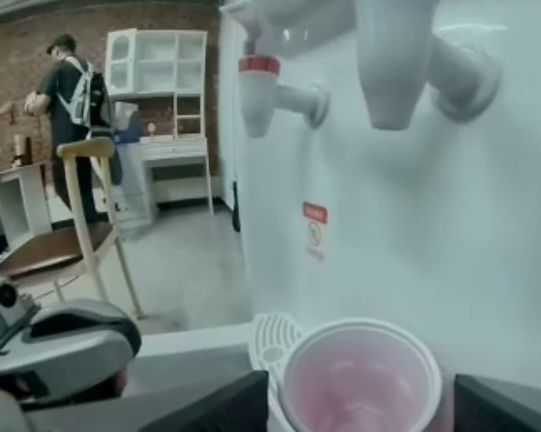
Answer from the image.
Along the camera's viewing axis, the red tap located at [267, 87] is 0.15 m out.
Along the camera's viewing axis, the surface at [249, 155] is 0.23 m out.
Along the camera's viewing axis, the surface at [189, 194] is 3.02 m out.
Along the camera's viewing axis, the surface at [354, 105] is 0.14 m out.
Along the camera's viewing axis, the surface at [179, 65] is 2.61 m out.
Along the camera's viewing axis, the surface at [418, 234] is 0.10 m out.
